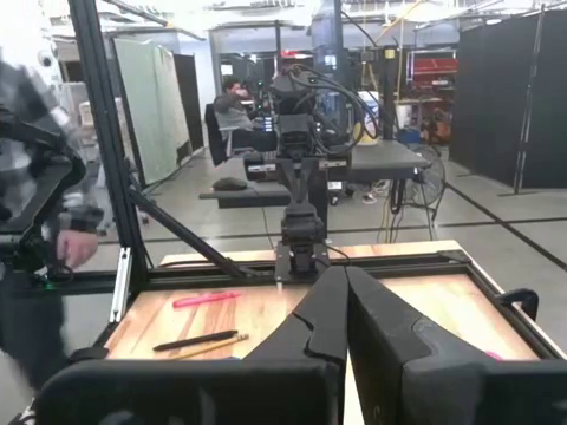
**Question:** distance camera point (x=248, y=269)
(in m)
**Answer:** About 0.869 m from the camera.

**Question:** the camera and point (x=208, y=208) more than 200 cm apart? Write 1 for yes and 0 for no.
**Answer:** 1

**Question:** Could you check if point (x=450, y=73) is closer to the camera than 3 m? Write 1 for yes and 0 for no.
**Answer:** 0

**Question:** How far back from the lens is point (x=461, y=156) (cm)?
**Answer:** It's about 465.3 cm away.

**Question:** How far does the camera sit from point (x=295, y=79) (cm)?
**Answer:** It's about 65.0 cm away.

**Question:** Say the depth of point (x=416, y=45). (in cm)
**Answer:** I'd estimate 466.9 cm.

